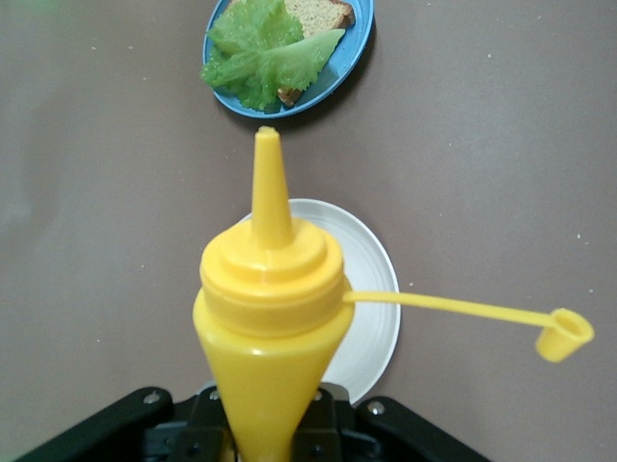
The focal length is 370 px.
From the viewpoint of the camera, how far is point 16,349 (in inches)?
20.01

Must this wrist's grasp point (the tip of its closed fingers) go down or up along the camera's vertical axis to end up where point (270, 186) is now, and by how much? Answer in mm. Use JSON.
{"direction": "up", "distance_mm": 71}

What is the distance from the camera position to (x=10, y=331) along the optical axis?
0.518m

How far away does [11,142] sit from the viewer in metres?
0.577

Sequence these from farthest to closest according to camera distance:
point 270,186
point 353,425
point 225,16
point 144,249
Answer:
point 144,249, point 225,16, point 353,425, point 270,186

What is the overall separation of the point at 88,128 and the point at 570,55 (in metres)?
0.566

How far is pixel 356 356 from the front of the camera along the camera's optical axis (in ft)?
1.085

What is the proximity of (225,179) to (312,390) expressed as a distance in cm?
34.7

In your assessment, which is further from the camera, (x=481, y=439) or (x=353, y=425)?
(x=481, y=439)

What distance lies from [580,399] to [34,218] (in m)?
0.668

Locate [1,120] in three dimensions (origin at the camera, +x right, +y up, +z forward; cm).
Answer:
(-49.6, 18.0, 59.3)

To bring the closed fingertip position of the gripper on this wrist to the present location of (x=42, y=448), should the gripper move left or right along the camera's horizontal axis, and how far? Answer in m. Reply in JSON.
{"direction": "left", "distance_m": 0.057}

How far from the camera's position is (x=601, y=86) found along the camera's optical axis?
297mm

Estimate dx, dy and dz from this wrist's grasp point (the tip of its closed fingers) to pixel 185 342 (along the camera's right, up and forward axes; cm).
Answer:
(-12.7, -6.1, 24.5)

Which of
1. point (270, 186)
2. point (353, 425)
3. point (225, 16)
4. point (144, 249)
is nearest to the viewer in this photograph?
point (270, 186)

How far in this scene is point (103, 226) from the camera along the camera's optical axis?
47.9cm

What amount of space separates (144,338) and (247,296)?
1.318ft

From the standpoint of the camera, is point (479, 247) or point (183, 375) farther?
point (183, 375)

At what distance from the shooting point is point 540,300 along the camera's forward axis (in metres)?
0.292

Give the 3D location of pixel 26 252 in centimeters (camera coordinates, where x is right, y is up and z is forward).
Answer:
(-40.7, -2.9, 52.8)

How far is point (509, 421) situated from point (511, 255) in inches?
5.12

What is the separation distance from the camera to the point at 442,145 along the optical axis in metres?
0.337

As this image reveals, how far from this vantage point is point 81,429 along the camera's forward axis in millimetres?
98

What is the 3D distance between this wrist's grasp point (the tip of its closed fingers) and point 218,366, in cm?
7.4

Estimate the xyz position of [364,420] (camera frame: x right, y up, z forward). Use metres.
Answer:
(0.015, -0.054, 0.106)

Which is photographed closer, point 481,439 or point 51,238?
point 481,439

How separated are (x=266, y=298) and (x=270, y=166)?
0.102 feet
